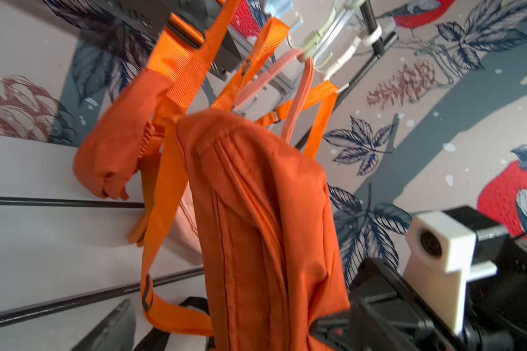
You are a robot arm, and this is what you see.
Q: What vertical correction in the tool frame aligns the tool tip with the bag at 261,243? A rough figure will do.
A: You'd move 0.03 m down.
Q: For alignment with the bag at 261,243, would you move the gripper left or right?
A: right
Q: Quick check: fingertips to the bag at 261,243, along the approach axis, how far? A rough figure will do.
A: 0.07 m in the pointing direction.
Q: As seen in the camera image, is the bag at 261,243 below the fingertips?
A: No.
